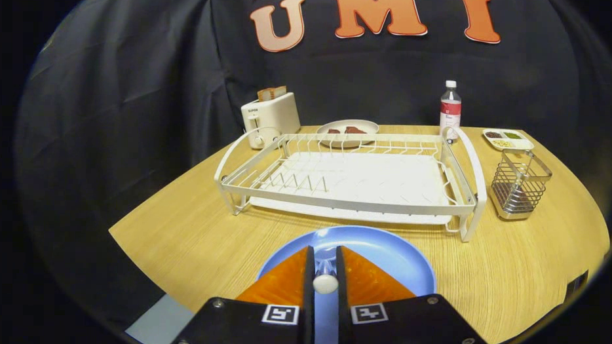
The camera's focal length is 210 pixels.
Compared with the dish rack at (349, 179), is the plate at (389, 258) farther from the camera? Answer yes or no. No.
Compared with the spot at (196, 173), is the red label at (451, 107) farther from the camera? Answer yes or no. No.
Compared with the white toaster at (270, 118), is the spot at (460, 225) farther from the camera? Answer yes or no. No.
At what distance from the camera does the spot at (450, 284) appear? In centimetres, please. Approximately 16.1 centimetres.
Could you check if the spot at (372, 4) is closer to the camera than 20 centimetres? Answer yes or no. No.
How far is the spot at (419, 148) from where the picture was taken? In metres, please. Approximately 0.456 metres.
